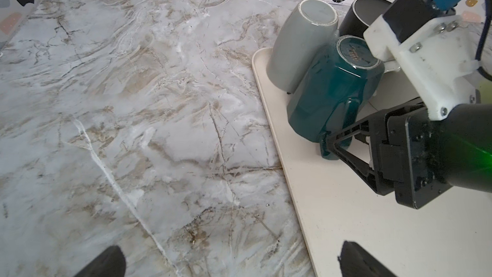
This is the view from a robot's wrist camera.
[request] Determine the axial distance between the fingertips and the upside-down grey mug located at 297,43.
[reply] About 0.236 m.
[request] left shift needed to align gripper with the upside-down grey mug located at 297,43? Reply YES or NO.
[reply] NO.
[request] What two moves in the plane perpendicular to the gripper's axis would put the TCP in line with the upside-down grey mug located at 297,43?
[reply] Right 0.082 m; up 0.056 m.
